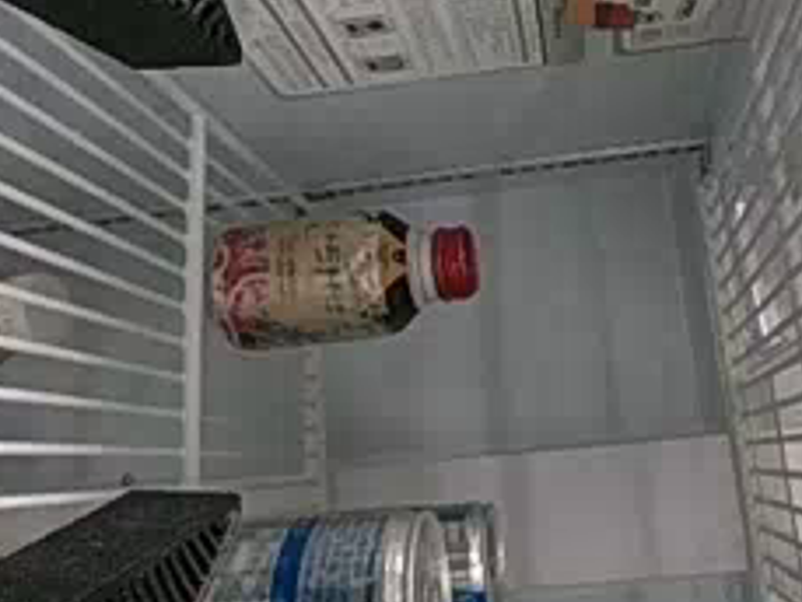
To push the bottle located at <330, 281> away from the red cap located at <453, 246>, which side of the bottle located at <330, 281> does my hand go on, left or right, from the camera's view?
right
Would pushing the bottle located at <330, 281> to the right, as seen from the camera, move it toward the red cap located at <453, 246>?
yes
